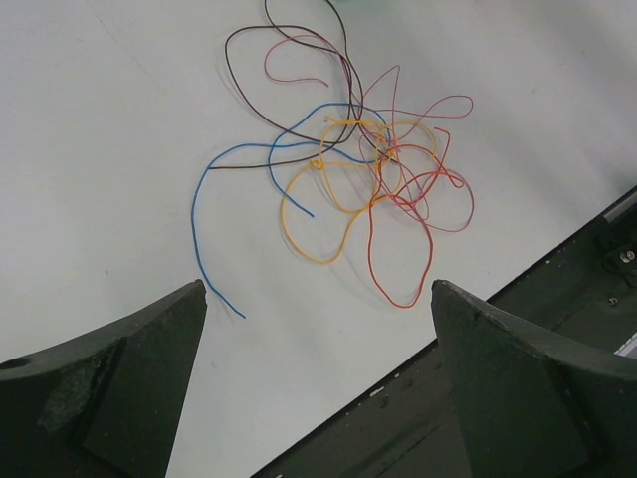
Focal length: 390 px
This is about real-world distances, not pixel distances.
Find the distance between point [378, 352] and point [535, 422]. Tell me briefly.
Around 30.4cm.

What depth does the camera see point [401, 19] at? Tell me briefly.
Looks like 46.0cm.

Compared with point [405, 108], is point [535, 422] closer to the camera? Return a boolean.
True

